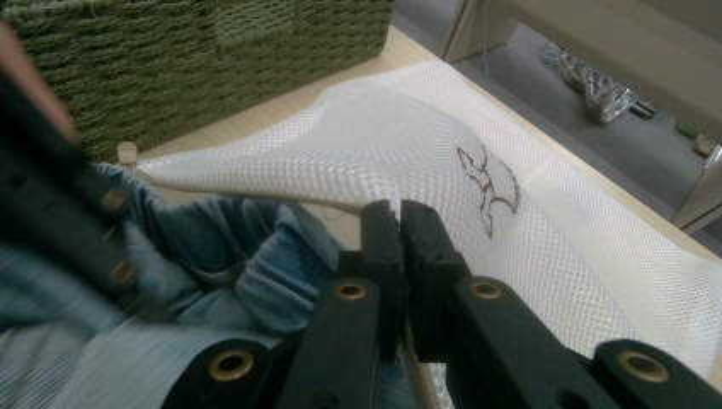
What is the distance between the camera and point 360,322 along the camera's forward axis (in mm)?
63

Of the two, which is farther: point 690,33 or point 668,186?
point 668,186

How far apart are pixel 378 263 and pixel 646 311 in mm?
329

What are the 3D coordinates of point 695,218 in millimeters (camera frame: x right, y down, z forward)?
(1211, 54, 1327)

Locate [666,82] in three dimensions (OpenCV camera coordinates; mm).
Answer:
(1041, -413, 1249)

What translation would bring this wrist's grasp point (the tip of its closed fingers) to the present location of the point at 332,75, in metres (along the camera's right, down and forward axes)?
(-0.040, -0.150, 0.301)

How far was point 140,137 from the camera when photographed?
297 millimetres

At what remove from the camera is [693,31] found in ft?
3.766

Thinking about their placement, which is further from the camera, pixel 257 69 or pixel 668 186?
pixel 668 186

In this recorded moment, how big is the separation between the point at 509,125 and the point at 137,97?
362mm

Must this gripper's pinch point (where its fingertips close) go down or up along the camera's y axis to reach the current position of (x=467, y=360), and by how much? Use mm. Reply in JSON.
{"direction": "down", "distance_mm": 21}

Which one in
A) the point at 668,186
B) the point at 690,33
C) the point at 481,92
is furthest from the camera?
the point at 668,186

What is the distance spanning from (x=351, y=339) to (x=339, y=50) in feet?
1.275

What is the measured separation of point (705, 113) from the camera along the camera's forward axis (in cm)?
121.7

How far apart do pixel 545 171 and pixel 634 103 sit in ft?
6.550

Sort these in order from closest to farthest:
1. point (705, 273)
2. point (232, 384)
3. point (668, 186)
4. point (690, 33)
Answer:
point (232, 384), point (705, 273), point (690, 33), point (668, 186)

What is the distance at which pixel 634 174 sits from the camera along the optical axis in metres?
1.602

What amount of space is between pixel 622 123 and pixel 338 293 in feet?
7.364

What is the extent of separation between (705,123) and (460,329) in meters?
1.662

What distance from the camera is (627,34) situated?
1267 millimetres

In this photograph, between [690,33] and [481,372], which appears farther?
[690,33]

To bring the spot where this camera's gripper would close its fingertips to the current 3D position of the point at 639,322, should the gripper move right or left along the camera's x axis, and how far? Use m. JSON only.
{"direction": "right", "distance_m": 0.215}

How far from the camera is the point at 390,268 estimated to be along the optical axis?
3.13 inches

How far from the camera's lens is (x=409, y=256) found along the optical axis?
0.290ft

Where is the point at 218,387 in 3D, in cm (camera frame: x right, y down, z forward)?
(-2.0, 2.6, 5.2)

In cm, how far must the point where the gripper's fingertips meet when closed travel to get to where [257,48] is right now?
27.3

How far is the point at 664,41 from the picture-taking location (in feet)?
3.952
